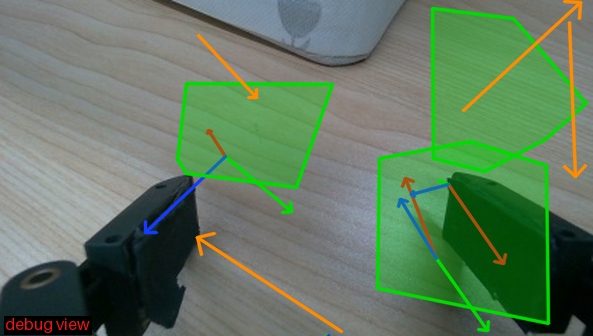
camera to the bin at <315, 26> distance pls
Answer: I'd say 12.2 centimeters.
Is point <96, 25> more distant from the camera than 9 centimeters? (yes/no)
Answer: Yes
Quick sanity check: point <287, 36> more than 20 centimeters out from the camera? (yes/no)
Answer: No
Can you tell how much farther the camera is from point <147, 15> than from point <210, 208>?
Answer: 4.9 centimeters.
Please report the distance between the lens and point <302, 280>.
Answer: The camera is 9.5 centimeters from point <302, 280>.
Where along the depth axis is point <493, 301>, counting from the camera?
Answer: 9.2 centimeters or so.
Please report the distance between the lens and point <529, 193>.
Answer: It's 10.9 centimeters away.
